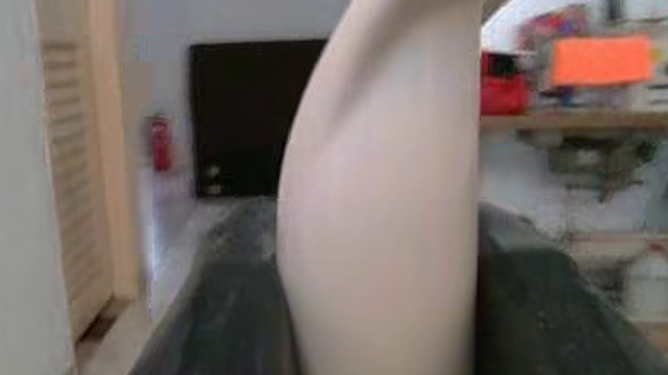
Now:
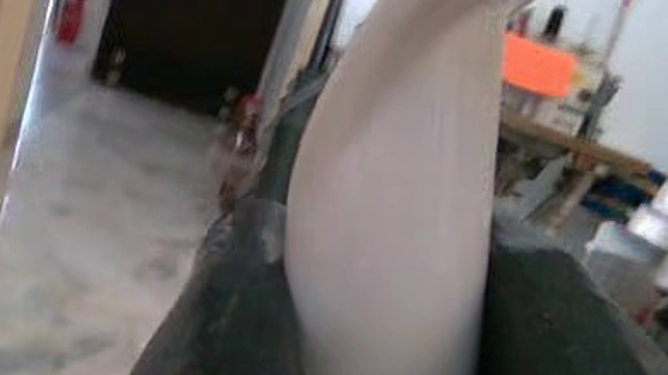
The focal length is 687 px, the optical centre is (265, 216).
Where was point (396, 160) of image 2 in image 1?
moved
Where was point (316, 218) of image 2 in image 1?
moved
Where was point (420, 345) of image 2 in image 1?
moved
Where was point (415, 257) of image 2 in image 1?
moved
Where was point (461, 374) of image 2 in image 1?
on the gripper
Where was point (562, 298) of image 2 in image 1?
on the gripper
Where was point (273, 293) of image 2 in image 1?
on the gripper
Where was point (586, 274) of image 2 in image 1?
on the gripper
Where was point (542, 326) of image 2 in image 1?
on the gripper
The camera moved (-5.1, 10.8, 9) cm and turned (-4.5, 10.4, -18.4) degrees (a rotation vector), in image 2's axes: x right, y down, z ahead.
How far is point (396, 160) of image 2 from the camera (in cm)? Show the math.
In image 1: it moved, so can't triangulate
Depth by eye ~ 6.6 cm
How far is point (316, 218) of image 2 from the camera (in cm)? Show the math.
In image 1: it moved, so can't triangulate
Depth by eye ~ 7.0 cm
